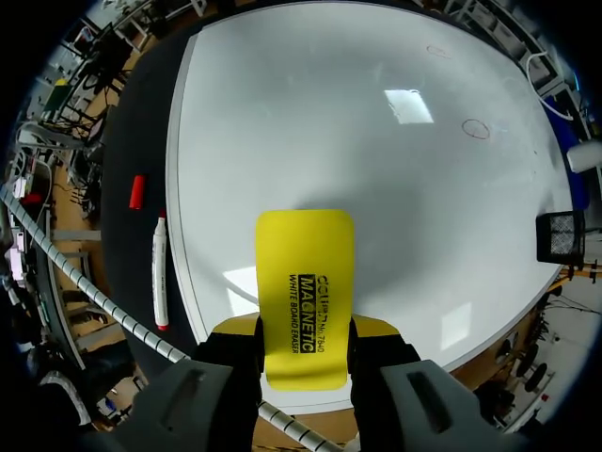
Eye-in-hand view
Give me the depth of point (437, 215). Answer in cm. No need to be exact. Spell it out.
Fifteen centimetres
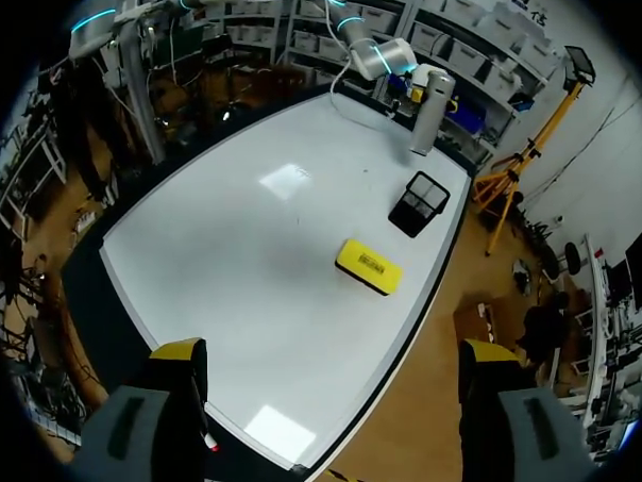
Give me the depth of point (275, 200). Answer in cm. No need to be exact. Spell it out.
Forty-three centimetres
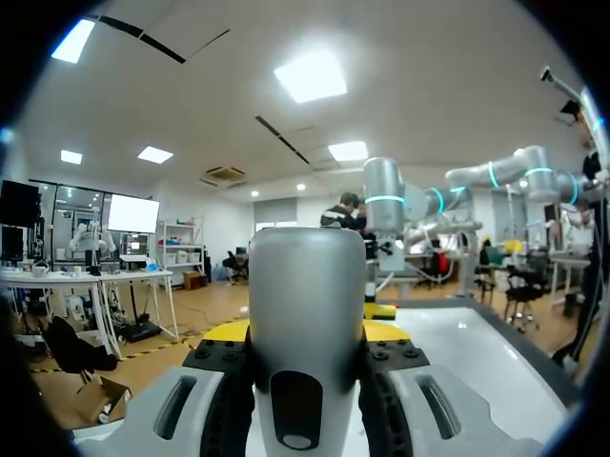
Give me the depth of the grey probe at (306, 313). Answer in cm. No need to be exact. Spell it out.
Seven centimetres
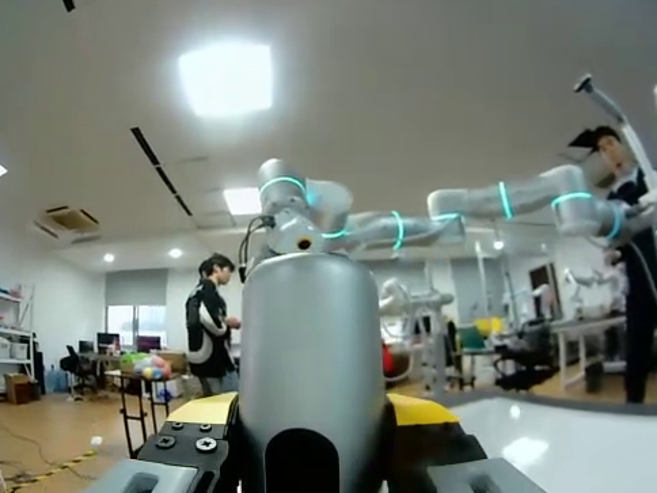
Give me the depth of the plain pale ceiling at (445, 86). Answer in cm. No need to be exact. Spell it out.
One hundred ninety centimetres
